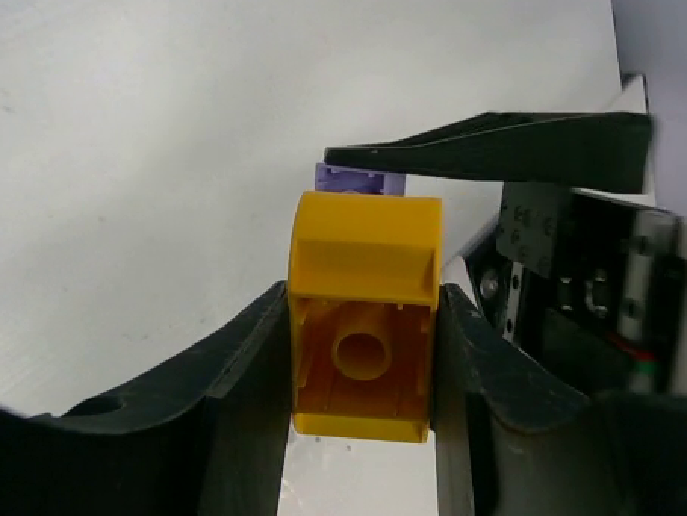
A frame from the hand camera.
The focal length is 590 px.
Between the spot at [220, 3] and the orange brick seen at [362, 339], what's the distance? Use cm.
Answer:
26.8 centimeters
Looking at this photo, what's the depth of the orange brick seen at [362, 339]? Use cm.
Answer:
13.3 centimeters
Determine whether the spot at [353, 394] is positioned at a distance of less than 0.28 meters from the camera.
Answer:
Yes
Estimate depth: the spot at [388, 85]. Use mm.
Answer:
430 millimeters
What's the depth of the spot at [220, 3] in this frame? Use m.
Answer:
0.332 meters
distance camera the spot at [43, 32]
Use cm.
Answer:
27.9 centimeters
